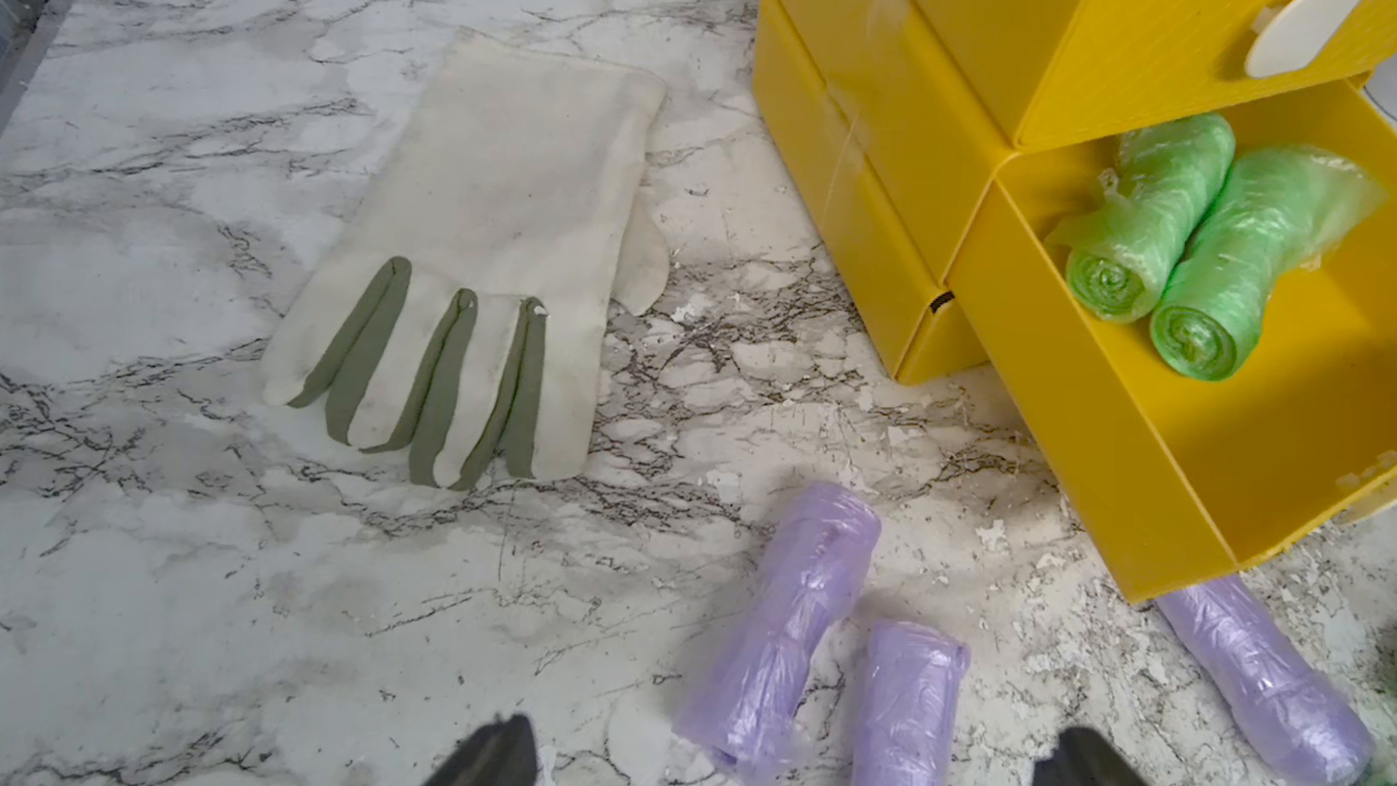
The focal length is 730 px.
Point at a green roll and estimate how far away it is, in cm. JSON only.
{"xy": [1299, 196], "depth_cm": 29.7}
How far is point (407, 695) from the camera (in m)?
0.28
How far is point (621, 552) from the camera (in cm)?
31.1
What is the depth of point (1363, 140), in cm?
31.2
